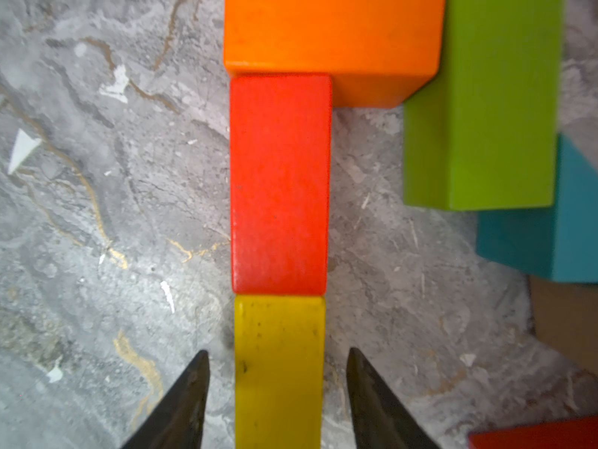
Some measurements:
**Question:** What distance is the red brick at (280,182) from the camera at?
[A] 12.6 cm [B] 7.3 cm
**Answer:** B

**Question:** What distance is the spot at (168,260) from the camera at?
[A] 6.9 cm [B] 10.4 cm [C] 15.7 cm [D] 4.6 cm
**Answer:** B

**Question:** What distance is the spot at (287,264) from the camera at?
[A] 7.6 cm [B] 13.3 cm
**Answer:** A

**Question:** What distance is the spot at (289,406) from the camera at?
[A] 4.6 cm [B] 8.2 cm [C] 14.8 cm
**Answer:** B

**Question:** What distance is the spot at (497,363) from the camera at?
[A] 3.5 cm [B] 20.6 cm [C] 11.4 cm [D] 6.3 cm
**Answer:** C

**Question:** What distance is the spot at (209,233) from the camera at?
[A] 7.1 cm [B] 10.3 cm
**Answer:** B

